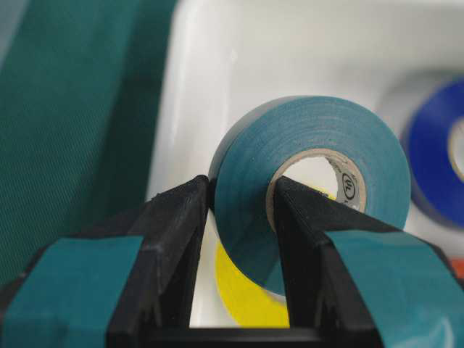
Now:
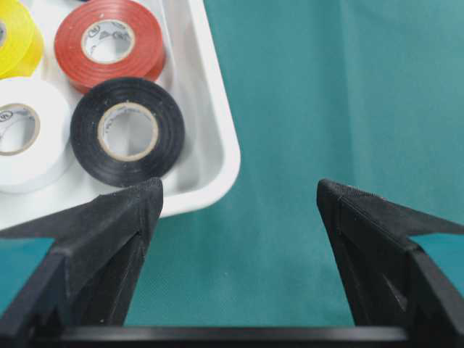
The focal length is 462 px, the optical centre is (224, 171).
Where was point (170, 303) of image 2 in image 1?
out of view
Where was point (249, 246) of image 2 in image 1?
out of view
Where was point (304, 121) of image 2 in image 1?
out of view
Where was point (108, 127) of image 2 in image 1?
out of view
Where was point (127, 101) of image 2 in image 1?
out of view
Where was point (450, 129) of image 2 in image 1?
out of view
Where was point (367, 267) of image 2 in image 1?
on the gripper
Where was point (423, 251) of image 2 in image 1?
on the gripper
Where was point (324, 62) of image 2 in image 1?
out of view
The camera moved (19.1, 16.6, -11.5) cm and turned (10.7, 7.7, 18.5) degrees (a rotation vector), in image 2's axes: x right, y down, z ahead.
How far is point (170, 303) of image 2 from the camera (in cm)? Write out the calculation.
Match in image 1: out of view, so can't triangulate
Depth ~ 27.8 cm
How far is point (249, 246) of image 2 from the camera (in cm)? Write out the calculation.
Match in image 1: out of view, so can't triangulate
Depth ~ 29.0 cm
